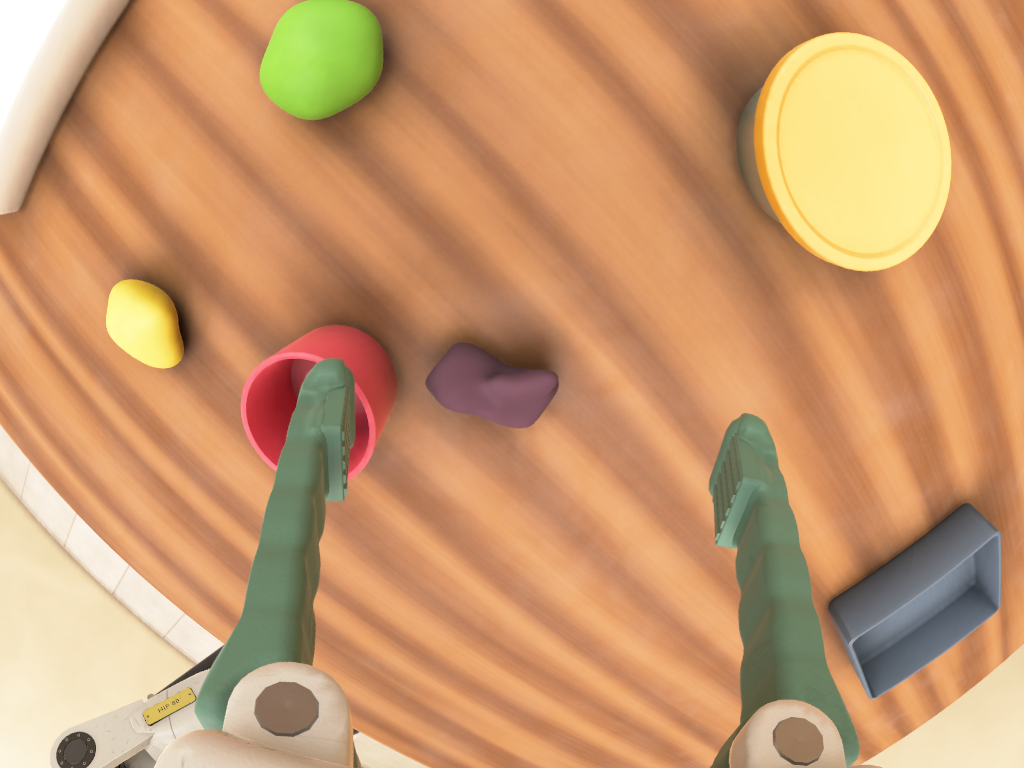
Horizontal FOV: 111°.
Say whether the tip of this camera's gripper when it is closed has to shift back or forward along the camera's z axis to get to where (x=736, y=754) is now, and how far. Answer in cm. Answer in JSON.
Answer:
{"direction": "back", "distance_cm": 11.4}

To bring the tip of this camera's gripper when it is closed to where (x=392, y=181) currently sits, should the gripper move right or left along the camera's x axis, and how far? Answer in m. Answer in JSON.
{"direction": "left", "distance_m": 0.061}

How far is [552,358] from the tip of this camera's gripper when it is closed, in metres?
0.070

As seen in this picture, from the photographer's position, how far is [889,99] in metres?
0.143

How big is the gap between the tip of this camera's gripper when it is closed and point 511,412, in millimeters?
53

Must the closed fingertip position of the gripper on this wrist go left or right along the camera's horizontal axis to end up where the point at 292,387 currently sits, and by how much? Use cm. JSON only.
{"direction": "left", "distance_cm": 11.7}

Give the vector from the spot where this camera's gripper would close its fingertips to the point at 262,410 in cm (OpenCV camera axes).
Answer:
(-11.9, -0.3, 3.8)

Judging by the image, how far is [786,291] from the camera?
0.732ft

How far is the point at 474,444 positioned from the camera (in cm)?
25.7

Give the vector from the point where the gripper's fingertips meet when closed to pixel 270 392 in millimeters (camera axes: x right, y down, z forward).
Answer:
(-118, -11, 44)

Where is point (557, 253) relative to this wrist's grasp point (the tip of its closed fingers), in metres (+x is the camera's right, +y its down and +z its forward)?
(0.010, -0.071, 0.046)

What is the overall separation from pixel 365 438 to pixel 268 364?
0.203ft

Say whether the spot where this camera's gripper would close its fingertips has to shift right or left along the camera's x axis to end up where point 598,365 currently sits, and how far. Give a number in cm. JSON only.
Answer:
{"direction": "right", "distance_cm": 3.0}

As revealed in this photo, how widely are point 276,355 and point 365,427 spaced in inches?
2.77

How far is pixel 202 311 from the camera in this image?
0.773 ft

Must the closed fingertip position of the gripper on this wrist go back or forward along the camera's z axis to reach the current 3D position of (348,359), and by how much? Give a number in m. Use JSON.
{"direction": "forward", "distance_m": 0.025}

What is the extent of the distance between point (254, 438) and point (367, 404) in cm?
5.7

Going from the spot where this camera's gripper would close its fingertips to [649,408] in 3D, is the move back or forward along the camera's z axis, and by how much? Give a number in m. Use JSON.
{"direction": "forward", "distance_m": 0.071}

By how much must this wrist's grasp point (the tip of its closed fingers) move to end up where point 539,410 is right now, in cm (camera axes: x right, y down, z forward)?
(0.3, -0.3, 5.7)

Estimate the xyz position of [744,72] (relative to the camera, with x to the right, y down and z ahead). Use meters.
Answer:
(0.102, -0.136, 0.187)
